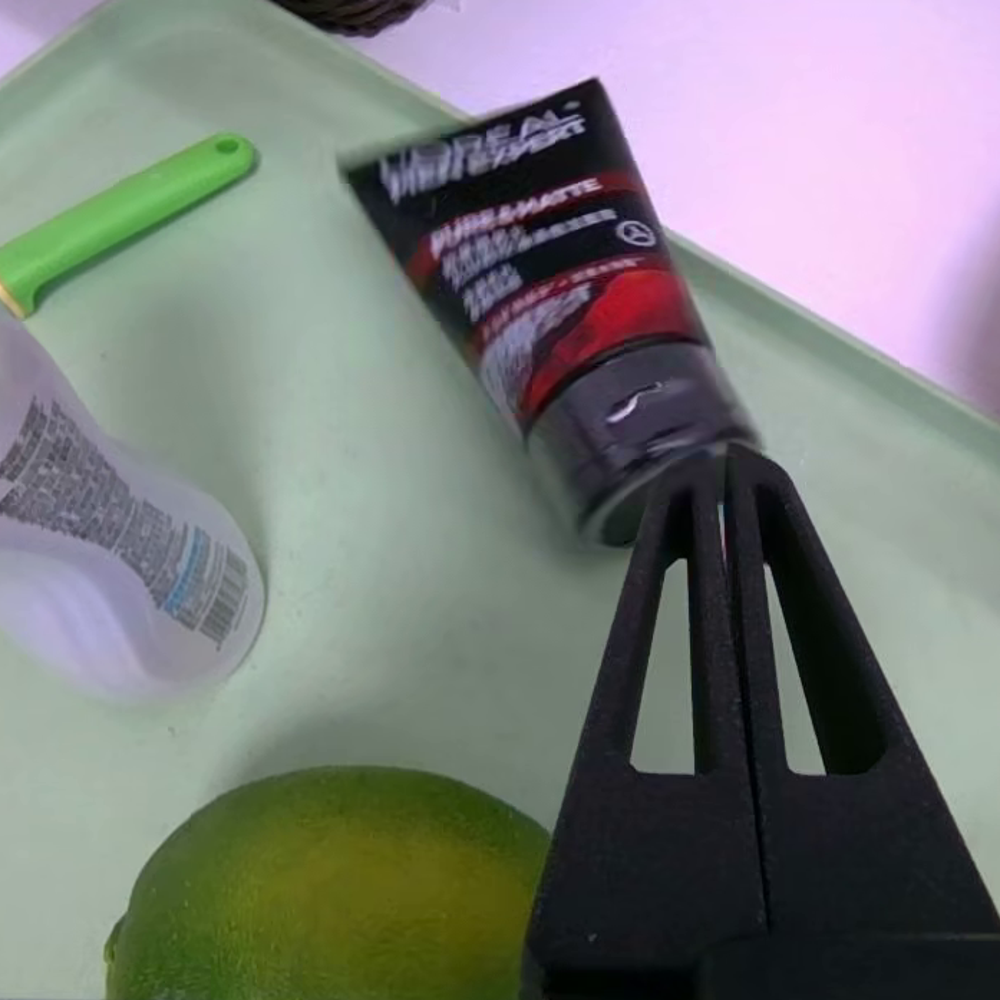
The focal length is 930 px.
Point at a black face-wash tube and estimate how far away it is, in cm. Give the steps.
Pixel: (505, 203)
Edges: (471, 364), (665, 243)
Size in pixels = √((665 - 471)² + (364 - 243)²) = 229 px
Actual size ≈ 5.2 cm
Distance from the camera = focal length × actual size / size in pixels = 930 × 5.2 / 229 = 21.1 cm
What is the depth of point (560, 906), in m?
0.07
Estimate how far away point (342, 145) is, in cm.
27.7
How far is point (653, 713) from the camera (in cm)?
21.4
